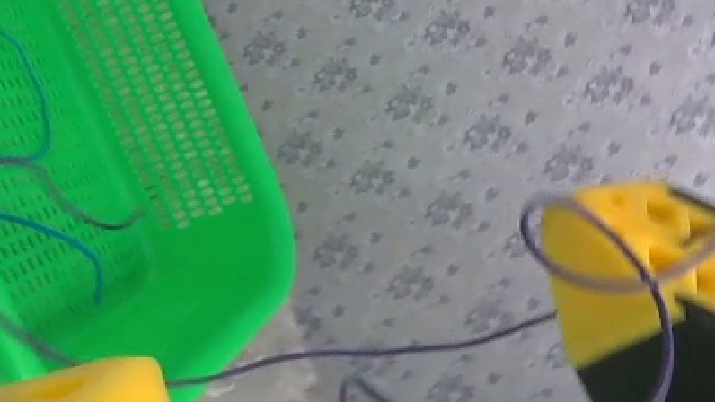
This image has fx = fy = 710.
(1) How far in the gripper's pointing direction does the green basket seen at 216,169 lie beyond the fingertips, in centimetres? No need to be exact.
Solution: about 37 cm
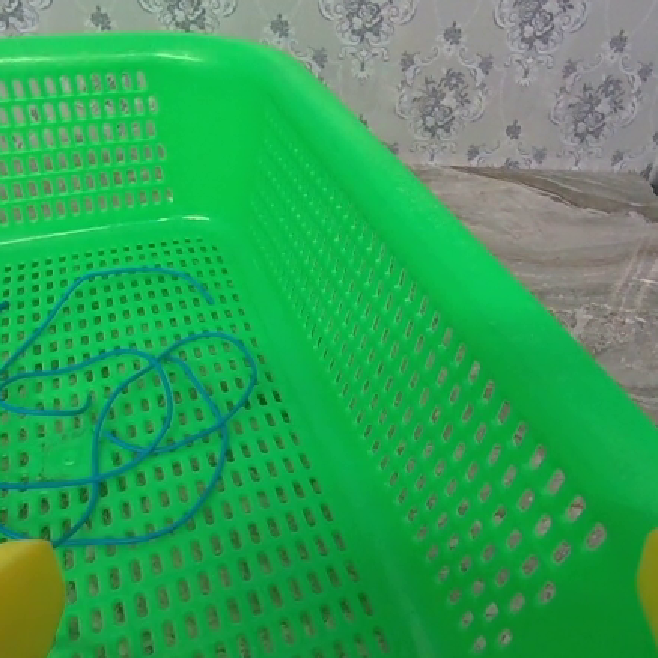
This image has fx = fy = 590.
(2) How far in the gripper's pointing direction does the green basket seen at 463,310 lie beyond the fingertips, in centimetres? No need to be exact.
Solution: about 8 cm
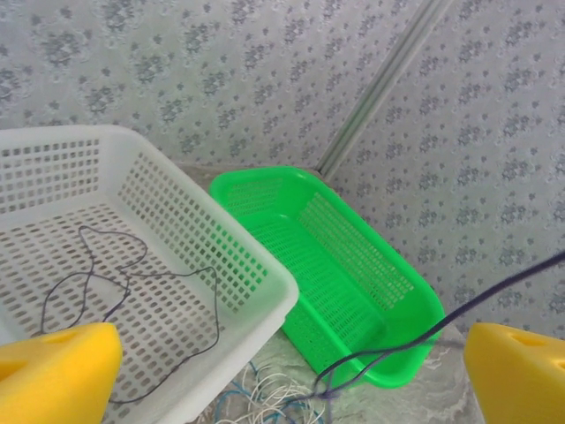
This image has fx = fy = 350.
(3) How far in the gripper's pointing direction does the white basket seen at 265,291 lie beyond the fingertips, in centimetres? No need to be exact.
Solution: about 27 cm
